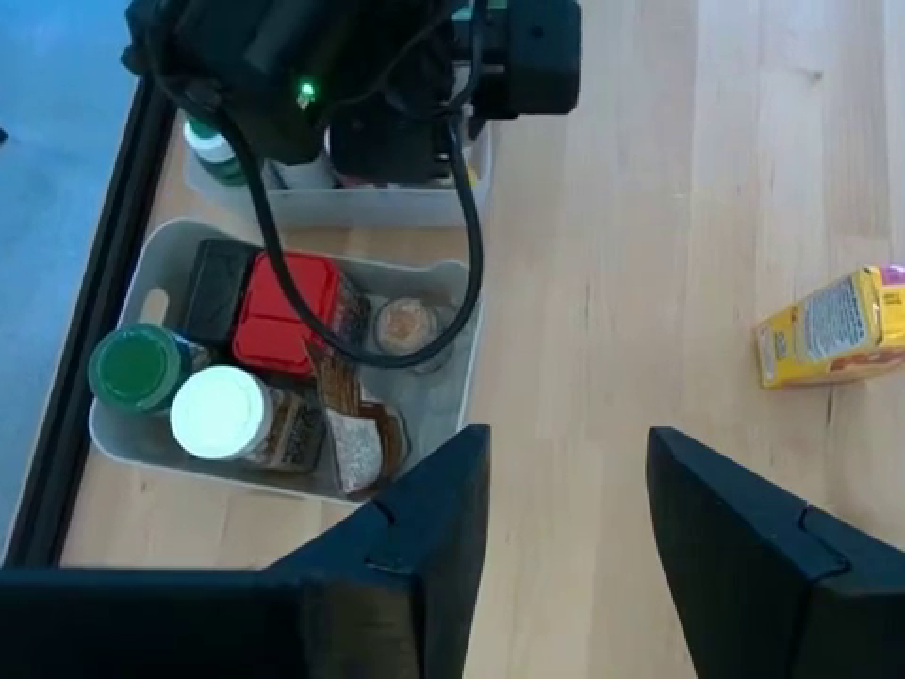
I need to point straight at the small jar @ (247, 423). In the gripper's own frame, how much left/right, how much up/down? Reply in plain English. Shift 13.5 cm to the left and 7.7 cm down.
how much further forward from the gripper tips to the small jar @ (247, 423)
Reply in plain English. 16.0 cm or so.
